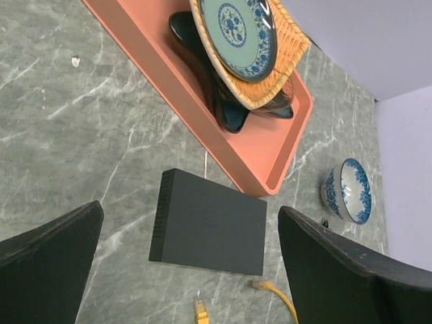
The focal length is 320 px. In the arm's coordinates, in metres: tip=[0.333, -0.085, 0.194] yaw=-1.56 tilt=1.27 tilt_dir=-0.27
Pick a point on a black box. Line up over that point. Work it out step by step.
Black box: pixel (210, 228)
Spot straight below the gripper: (61, 234)
Offset right in the image: about 0.156 m
Offset up in the image: about 0.016 m
Image right, in the arm's axes = (cos(yaw), sin(yaw)) = (cos(-1.56), sin(-1.56)) = (0.011, -1.000)
Image up, in the arm's axes = (-sin(yaw), cos(yaw)) = (1.000, 0.011)
Move = offset right * image right + offset up * image up = 0.156 * (0.011, -1.000) + 0.016 * (1.000, 0.011) = (0.018, -0.156) m
New position = tip + move = (0.333, -0.085) + (0.018, -0.156) = (0.351, -0.241) m
Length of the move = sqrt(0.018^2 + (-0.156)^2) = 0.157 m
Lined up before the move (within 0.02 m)? 0.157 >= 0.02, so no
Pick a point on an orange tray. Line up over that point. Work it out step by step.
Orange tray: pixel (145, 50)
Spot straight below the gripper: (61, 234)
Offset right in the image: about 0.052 m
Offset up in the image: about 0.199 m
Image right, in the arm's axes = (cos(yaw), sin(yaw)) = (cos(-1.56), sin(-1.56)) = (0.011, -1.000)
Image up, in the arm's axes = (-sin(yaw), cos(yaw)) = (1.000, 0.011)
Move = offset right * image right + offset up * image up = 0.052 * (0.011, -1.000) + 0.199 * (1.000, 0.011) = (0.200, -0.050) m
New position = tip + move = (0.333, -0.085) + (0.200, -0.050) = (0.533, -0.135) m
Length of the move = sqrt(0.200^2 + (-0.050)^2) = 0.206 m
Lined up before the move (within 0.02 m)? 0.206 >= 0.02, so no
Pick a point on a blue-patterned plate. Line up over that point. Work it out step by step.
Blue-patterned plate: pixel (234, 26)
Spot straight below the gripper: (61, 234)
Offset right in the image: about 0.151 m
Offset up in the image: about 0.262 m
Image right, in the arm's axes = (cos(yaw), sin(yaw)) = (cos(-1.56), sin(-1.56)) = (0.011, -1.000)
Image up, in the arm's axes = (-sin(yaw), cos(yaw)) = (1.000, 0.011)
Move = offset right * image right + offset up * image up = 0.151 * (0.011, -1.000) + 0.262 * (1.000, 0.011) = (0.264, -0.148) m
New position = tip + move = (0.333, -0.085) + (0.264, -0.148) = (0.597, -0.233) m
Length of the move = sqrt(0.264^2 + (-0.148)^2) = 0.303 m
Lined up before the move (within 0.02 m)? 0.303 >= 0.02, so no
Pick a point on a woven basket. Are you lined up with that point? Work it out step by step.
Woven basket: pixel (287, 58)
Spot straight below the gripper: (61, 234)
Offset right in the image: about 0.245 m
Offset up in the image: about 0.254 m
Image right, in the arm's axes = (cos(yaw), sin(yaw)) = (cos(-1.56), sin(-1.56)) = (0.011, -1.000)
Image up, in the arm's axes = (-sin(yaw), cos(yaw)) = (1.000, 0.011)
Move = offset right * image right + offset up * image up = 0.245 * (0.011, -1.000) + 0.254 * (1.000, 0.011) = (0.257, -0.242) m
New position = tip + move = (0.333, -0.085) + (0.257, -0.242) = (0.590, -0.327) m
Length of the move = sqrt(0.257^2 + (-0.242)^2) = 0.353 m
Lined up (within 0.02 m)? 0.353 >= 0.02, so no
